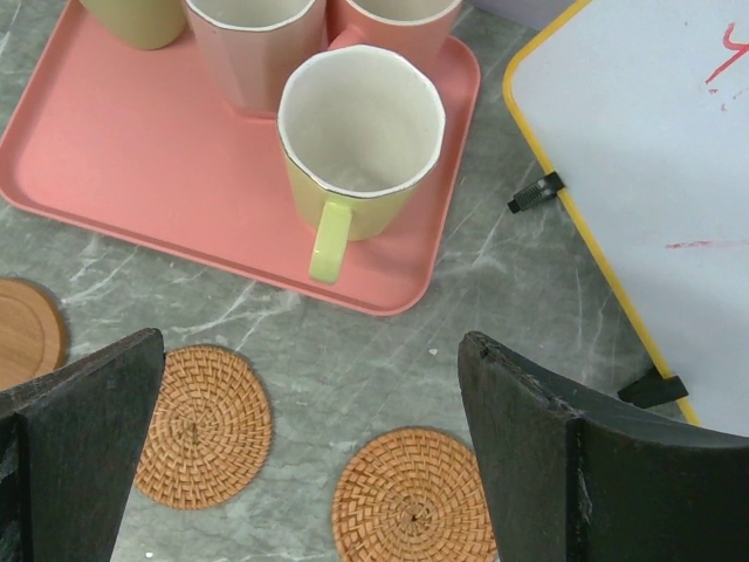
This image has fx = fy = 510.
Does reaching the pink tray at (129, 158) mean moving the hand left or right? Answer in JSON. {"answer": "left"}
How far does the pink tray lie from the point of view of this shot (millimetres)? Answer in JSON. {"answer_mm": 357}
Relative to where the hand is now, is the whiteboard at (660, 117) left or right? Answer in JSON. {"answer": "right"}
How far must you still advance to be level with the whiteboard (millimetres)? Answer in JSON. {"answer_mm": 177}
